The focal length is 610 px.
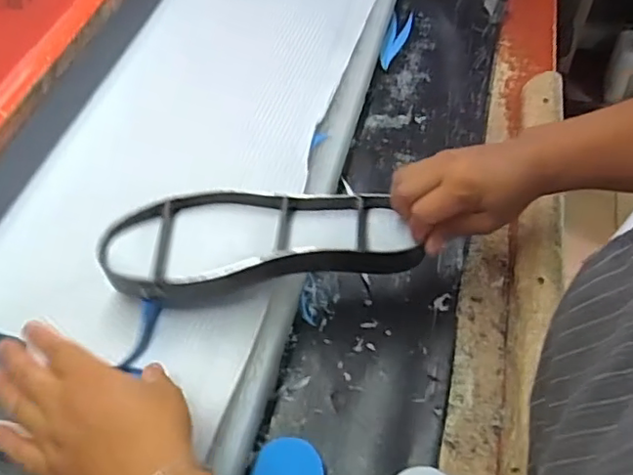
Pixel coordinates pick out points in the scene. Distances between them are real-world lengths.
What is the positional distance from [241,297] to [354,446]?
151 mm

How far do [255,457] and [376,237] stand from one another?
206 millimetres

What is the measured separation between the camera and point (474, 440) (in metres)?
0.46

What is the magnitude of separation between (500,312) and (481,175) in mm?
136

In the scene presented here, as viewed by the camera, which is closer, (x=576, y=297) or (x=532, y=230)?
(x=576, y=297)

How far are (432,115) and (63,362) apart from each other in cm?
48.2

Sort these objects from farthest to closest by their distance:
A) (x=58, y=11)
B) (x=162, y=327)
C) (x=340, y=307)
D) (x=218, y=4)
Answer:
(x=218, y=4) > (x=58, y=11) > (x=340, y=307) > (x=162, y=327)

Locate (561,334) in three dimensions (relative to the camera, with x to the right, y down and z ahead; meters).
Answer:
(0.131, 0.052, 0.320)

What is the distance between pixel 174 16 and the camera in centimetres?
85.4

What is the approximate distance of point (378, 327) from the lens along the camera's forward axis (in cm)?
54.4

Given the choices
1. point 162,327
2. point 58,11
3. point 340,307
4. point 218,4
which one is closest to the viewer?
point 162,327

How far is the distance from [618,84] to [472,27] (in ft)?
4.76

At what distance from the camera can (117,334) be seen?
72.4 cm

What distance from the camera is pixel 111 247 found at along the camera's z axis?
0.51m

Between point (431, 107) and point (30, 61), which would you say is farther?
point (431, 107)

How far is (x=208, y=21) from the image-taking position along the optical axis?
862 millimetres

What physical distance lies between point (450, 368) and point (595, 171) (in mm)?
196

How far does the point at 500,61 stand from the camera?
2.422 feet

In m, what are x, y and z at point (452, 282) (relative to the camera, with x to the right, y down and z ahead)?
(0.127, 0.042, 0.559)

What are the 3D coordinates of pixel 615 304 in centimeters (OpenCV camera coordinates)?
(14.5, 3.2, 28.9)

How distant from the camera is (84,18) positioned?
67.1cm

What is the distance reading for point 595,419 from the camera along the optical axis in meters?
0.26
